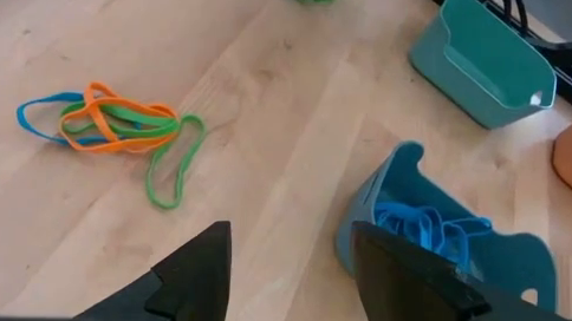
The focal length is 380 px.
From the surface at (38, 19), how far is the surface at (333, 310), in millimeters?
296 mm
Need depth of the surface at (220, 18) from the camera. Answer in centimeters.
35.1 cm
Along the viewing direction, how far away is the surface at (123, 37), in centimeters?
29.3 cm
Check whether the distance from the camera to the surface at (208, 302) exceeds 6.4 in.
No
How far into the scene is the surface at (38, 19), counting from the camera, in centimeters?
26.6 cm
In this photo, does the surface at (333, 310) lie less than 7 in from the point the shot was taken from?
No
